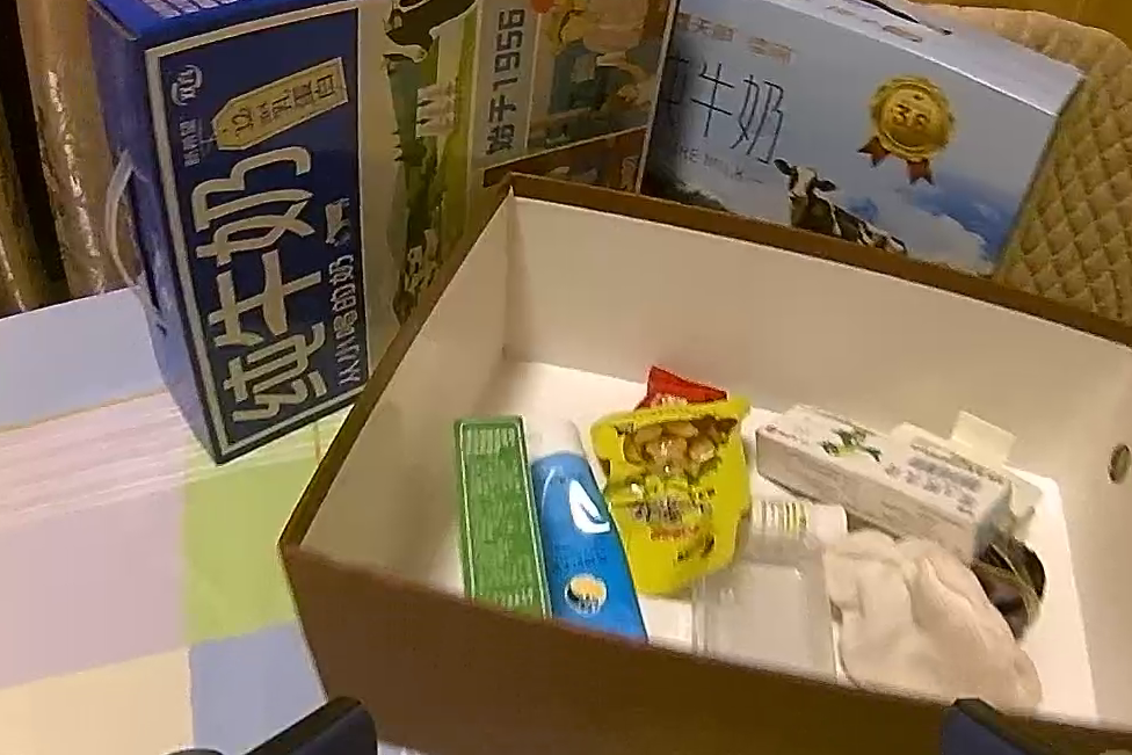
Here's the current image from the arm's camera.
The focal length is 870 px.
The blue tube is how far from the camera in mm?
About 375 mm

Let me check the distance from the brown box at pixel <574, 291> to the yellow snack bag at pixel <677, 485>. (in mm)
About 125 mm

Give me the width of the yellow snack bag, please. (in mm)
About 64 mm

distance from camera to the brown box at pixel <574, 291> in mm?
About 443 mm

